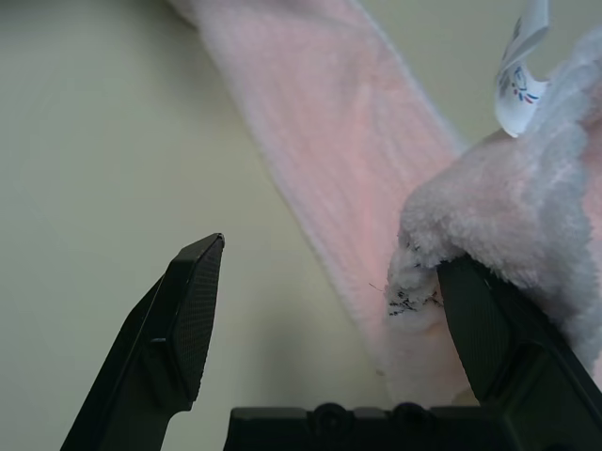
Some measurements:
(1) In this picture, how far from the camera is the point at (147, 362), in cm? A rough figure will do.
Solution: From the look of it, the point at (147, 362) is 8 cm from the camera.
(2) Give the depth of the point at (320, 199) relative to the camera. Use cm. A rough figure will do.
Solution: From the lens, the point at (320, 199) is about 22 cm away.
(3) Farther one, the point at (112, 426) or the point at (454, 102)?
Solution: Ranking the point at (112, 426) and the point at (454, 102) by depth, the farther comes out as the point at (454, 102).
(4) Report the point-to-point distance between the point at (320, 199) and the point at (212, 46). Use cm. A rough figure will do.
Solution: The estimated distance from the point at (212, 46) to the point at (320, 199) is 13 cm.
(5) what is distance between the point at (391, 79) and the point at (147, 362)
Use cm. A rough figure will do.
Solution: The Euclidean distance from the point at (391, 79) to the point at (147, 362) measures 22 cm.
